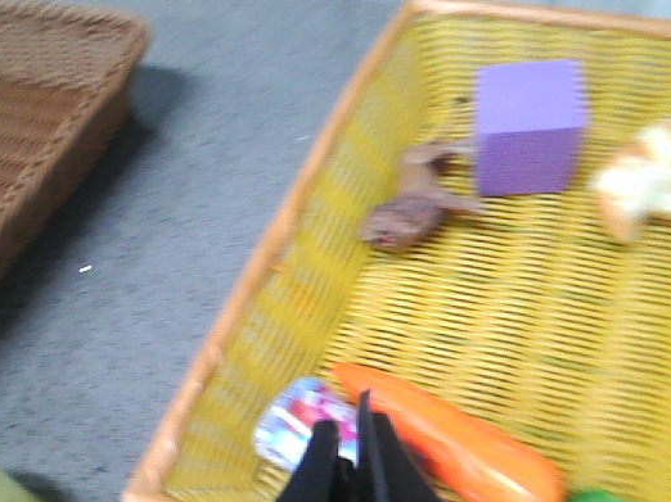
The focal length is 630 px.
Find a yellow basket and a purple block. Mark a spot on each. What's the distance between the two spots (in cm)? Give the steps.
Yellow basket: at (607, 352), depth ~ 36.6 cm
Purple block: at (532, 116), depth ~ 38.5 cm
Offset across the image ~ 14.6 cm
Depth offset = 38.5 - 36.6 = 1.9 cm
Straight-line distance = sqrt(offset across the image**2 + depth offset**2) = sqrt(14.6**2 + 1.9**2) = 14.7 cm
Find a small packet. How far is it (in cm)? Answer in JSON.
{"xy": [307, 403], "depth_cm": 30.5}
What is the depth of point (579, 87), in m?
0.392
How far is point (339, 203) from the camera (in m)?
0.403
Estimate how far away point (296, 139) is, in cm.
50.2
